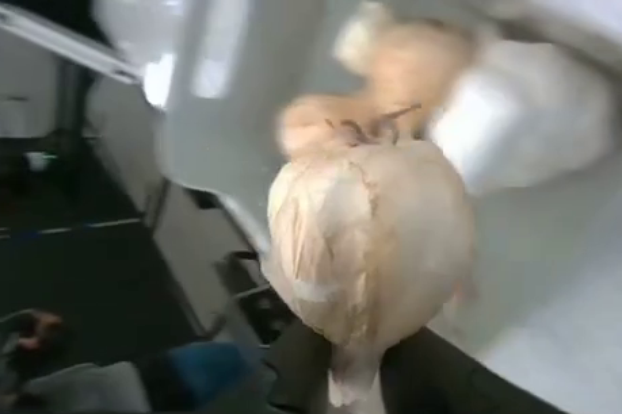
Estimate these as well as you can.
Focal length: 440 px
Input: Would you say the end effector should go up or down, in its camera view, to point directly at the pale cream garlic bulb near 369,263? Use a full sentence.
Output: For the fingers to point right at the pale cream garlic bulb near 369,263, the wrist-cam view says move up.
Input: If I'm looking through this camera, how far away is the pale cream garlic bulb near 369,263? Use a full sentence.
Output: The estimated depth of the pale cream garlic bulb near 369,263 from the camera is 78 millimetres.
